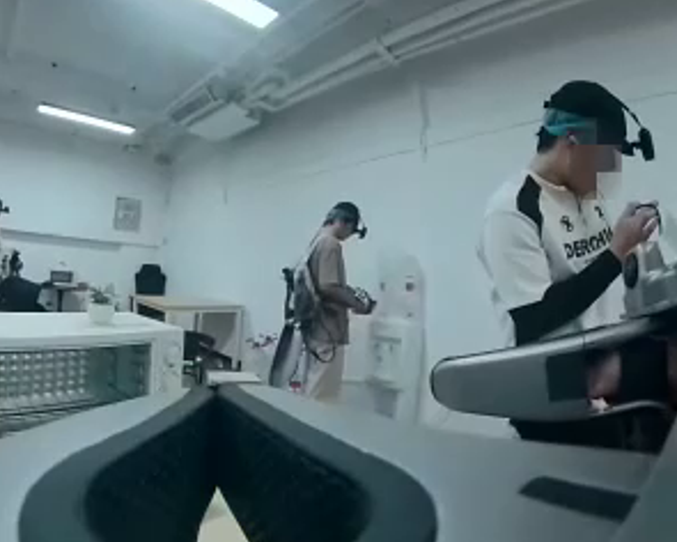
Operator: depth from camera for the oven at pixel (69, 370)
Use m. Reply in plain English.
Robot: 0.67 m.
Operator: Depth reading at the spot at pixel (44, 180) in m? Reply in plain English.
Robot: It's roughly 3.38 m from the lens.
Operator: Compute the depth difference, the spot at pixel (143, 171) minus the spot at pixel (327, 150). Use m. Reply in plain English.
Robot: 1.34 m farther.
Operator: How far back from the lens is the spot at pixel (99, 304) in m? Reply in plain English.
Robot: The spot at pixel (99, 304) sits about 0.59 m away.
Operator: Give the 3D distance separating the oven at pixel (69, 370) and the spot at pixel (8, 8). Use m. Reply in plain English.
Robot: I'd say 3.46 m.
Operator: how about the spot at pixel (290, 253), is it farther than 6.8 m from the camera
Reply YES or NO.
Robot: NO.
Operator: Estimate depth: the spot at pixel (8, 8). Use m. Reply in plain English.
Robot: Around 1.55 m.
